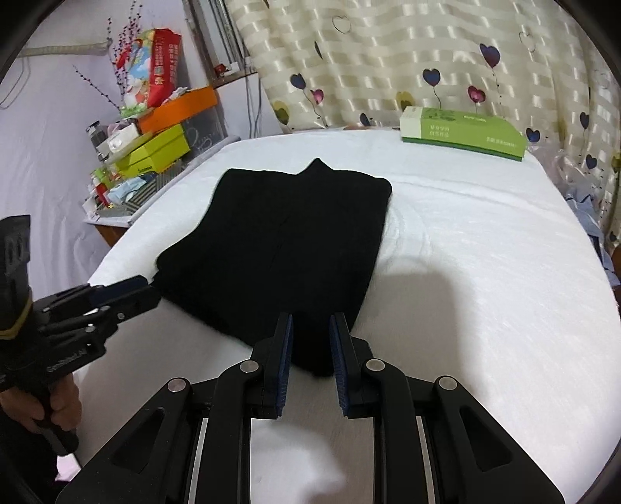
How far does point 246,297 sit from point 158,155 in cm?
58.6

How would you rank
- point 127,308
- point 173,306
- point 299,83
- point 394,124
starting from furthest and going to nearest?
point 394,124 → point 299,83 → point 173,306 → point 127,308

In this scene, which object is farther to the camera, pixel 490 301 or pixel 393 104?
pixel 393 104

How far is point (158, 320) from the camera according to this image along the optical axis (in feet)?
0.664

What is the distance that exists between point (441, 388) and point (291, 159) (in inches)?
15.92

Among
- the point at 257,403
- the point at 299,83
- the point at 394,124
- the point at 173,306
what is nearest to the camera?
the point at 257,403

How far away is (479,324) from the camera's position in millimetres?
133

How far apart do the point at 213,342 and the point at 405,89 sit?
2.005 feet

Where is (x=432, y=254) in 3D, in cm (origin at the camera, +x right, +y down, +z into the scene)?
(10.6, -0.6, 18.6)

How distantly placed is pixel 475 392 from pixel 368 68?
0.611m

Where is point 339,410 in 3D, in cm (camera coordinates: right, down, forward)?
(1.8, 8.9, 12.2)

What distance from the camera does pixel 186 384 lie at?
0.064 metres

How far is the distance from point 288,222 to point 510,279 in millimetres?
209

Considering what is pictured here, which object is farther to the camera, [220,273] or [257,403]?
[220,273]

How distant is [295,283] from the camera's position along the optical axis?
0.179 metres

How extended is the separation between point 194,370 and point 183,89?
79.0 cm

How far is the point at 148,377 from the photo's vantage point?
0.521ft

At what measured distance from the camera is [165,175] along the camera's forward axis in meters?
0.535

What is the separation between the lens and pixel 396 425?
49mm

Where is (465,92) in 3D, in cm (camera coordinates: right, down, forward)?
(36.0, -38.7, 35.6)

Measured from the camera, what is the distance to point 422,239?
7.91 inches

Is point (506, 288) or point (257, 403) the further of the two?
point (506, 288)

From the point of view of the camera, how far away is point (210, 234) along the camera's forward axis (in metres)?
0.242
